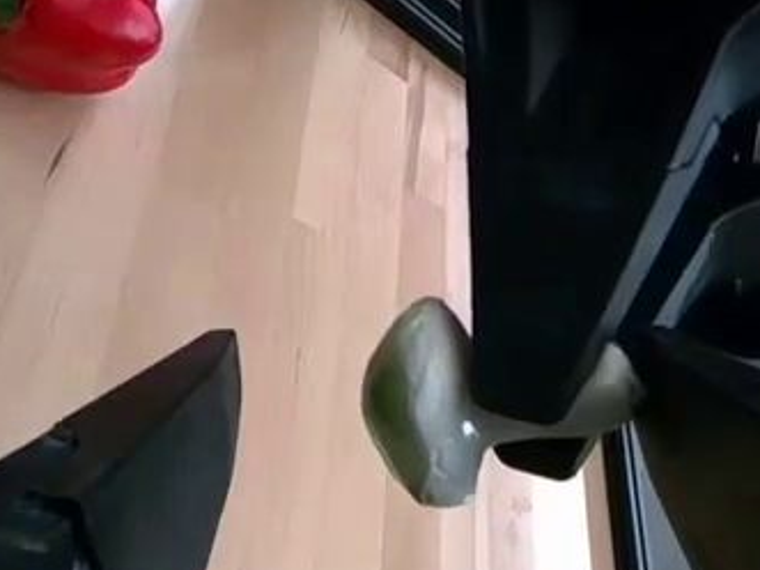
Measured in the wrist cam image, the small red pepper's vertical distance from the end effector's aim line is 3 centimeters up.
Measured along the approach axis, the fingertips are short of the small red pepper by 28 centimeters.
The left-right offset of the small red pepper with respect to the end effector is 15 centimeters to the left.
